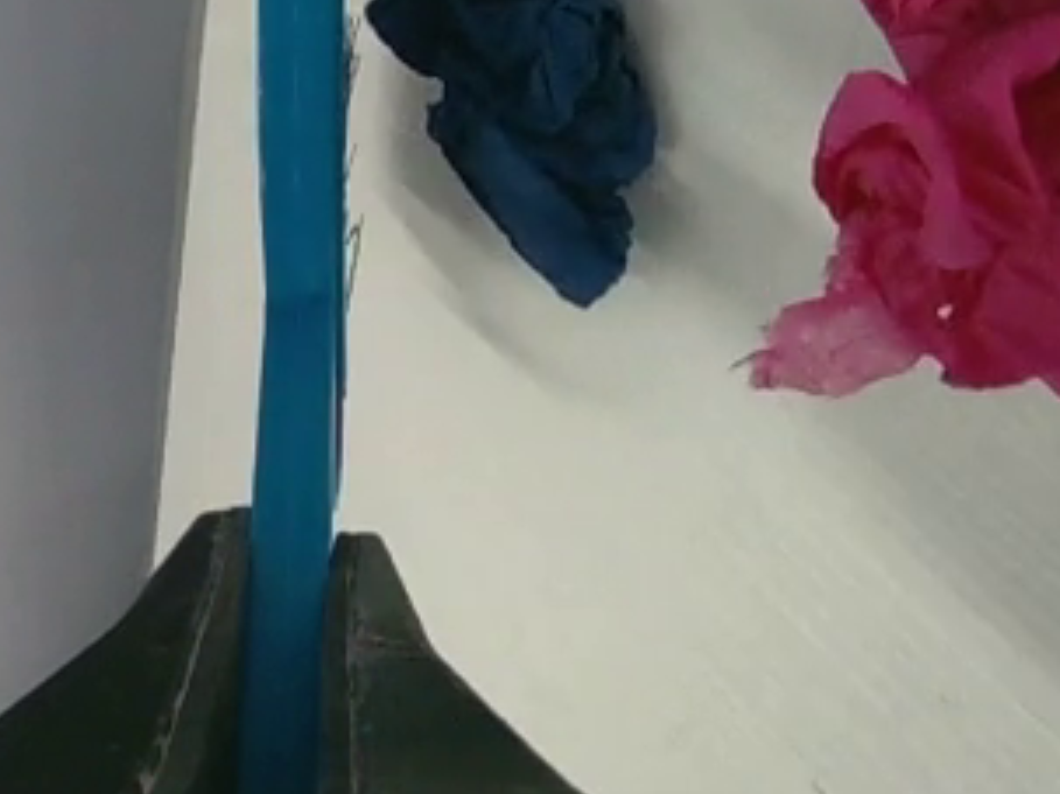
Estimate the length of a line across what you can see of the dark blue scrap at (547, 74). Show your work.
Actual size ≈ 3.3 cm
Edges: (432, 138), (628, 31)
Size in pixels = sqrt((628 - 432)^2 + (138 - 31)^2) = 223 px
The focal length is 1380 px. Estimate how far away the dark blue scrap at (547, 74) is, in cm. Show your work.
Distance = focal length * actual size / size in pixels = 1380 * 3.3 / 223 = 20.4 cm
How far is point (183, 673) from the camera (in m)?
0.101
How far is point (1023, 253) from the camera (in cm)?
13.2
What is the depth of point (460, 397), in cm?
26.7
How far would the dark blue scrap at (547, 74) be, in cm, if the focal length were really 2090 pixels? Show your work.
Distance = focal length * actual size / size in pixels = 2090 * 3.3 / 223 = 30.9 cm
